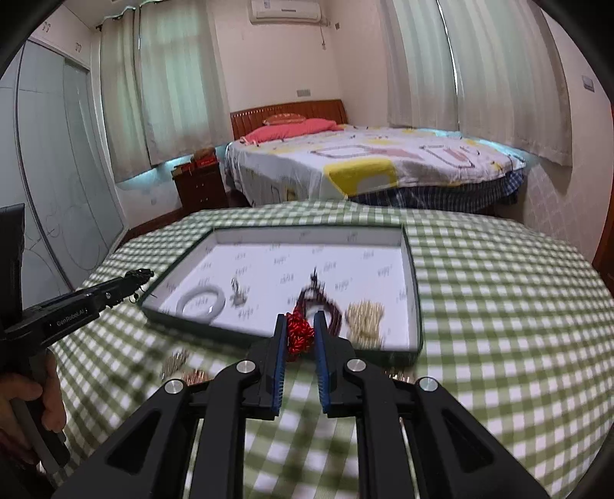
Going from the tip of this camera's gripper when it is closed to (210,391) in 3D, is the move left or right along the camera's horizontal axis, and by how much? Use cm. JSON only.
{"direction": "left", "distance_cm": 2.8}

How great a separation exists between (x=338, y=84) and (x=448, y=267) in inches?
120.50

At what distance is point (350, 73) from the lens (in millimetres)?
2021

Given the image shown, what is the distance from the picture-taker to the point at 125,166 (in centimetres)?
178.7

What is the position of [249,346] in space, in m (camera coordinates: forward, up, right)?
(0.215, -0.080, -0.048)

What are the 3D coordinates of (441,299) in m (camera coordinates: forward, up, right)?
(0.234, -0.041, 0.165)

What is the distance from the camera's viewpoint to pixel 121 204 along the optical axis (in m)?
2.023

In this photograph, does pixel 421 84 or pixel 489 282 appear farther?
pixel 421 84

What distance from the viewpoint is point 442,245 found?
1.050 feet

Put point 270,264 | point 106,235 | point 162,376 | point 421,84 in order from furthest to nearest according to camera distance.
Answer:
1. point 106,235
2. point 421,84
3. point 270,264
4. point 162,376

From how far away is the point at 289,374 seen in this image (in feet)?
0.639

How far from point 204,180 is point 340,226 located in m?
2.028

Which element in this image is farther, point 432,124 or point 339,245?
point 432,124

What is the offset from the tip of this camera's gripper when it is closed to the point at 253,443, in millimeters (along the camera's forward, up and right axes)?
(12, -104, -37)

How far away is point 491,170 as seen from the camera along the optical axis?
77.8 cm

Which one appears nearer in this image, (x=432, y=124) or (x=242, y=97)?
(x=432, y=124)

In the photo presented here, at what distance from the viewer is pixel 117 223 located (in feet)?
6.362

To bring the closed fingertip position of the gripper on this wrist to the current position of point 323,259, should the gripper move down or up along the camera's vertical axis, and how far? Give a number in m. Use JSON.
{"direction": "up", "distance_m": 0.043}

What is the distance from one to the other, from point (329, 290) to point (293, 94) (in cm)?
280.1

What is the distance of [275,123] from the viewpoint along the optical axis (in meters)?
2.006

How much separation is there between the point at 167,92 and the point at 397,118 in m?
2.265

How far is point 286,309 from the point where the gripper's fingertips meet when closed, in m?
0.136

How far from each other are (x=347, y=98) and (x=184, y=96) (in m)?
1.875

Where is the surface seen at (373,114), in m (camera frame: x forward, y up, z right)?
(2.064, 1.592, 0.797)

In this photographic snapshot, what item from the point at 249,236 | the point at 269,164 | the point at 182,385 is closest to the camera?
the point at 182,385

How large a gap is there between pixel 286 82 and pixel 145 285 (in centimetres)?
277.8

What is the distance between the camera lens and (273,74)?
2.018m
